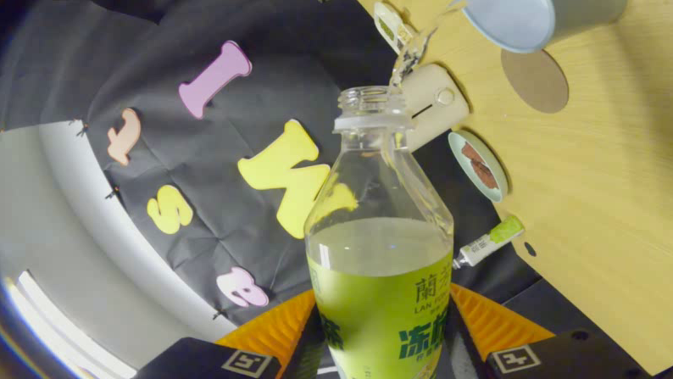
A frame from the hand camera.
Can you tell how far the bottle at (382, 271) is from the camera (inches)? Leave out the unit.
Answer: 3.6
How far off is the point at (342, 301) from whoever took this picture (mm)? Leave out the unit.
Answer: 100
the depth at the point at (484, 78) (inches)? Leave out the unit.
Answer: 14.6
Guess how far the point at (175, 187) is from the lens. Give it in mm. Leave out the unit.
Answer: 969
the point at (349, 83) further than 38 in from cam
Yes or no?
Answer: no
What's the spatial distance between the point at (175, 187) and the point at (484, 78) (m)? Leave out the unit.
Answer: 1.106
